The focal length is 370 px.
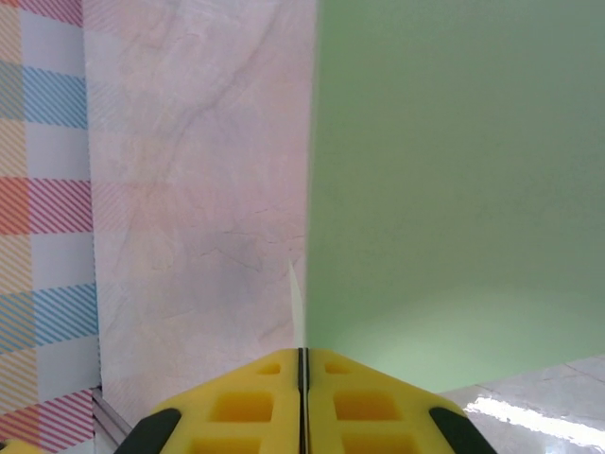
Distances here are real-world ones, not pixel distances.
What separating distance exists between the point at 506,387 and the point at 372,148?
0.401 feet

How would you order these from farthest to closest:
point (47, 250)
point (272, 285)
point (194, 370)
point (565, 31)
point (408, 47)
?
1. point (47, 250)
2. point (194, 370)
3. point (272, 285)
4. point (408, 47)
5. point (565, 31)

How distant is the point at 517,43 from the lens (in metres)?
0.14

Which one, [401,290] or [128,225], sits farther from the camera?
[128,225]

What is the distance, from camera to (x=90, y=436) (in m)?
0.61

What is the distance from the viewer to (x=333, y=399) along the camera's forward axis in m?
0.07

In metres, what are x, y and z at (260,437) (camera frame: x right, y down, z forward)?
(-0.006, 0.032, 0.056)

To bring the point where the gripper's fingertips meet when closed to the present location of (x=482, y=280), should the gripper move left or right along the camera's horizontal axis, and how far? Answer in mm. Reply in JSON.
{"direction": "right", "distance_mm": 74}

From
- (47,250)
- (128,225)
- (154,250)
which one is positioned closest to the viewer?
(154,250)

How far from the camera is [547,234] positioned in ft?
0.44

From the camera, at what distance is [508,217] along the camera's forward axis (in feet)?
0.47

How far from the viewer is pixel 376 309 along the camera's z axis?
19.0 cm

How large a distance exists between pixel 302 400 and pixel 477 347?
4.63 inches

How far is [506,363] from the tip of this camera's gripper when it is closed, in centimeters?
10.0

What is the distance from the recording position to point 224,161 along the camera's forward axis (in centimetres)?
29.5

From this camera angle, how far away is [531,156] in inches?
5.40

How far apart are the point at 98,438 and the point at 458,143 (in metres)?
0.70

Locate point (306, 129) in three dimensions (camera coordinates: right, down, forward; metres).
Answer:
(0.005, -0.061, 0.227)

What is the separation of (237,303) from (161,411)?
22.9cm

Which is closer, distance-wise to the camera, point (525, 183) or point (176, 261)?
point (525, 183)

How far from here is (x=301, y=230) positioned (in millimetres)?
234

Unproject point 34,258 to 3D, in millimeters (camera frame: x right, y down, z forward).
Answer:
(-402, 46, 561)

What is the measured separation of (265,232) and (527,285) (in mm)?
165

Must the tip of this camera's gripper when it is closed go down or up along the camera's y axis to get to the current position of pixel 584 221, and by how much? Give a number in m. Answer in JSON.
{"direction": "up", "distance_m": 0.037}

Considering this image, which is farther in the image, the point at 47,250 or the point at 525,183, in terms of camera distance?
the point at 47,250

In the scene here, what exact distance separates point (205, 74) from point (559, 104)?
0.864 ft

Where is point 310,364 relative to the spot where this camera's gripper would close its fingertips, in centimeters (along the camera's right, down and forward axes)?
(0.1, -0.6, -1.4)
